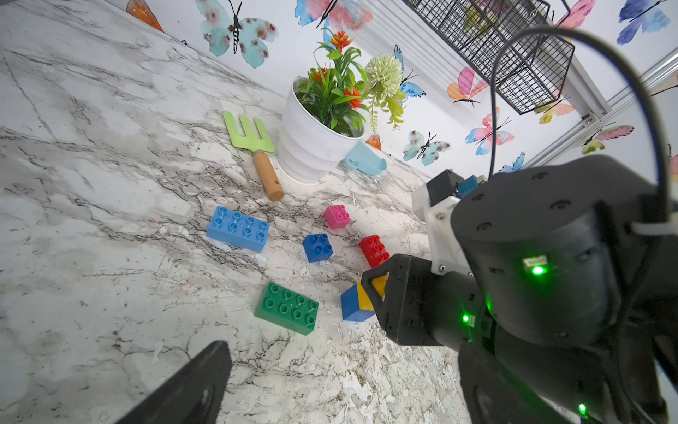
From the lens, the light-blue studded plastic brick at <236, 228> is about 27.3 cm away.
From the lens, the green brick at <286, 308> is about 25.4 cm away.
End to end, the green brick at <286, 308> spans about 6.4 cm.
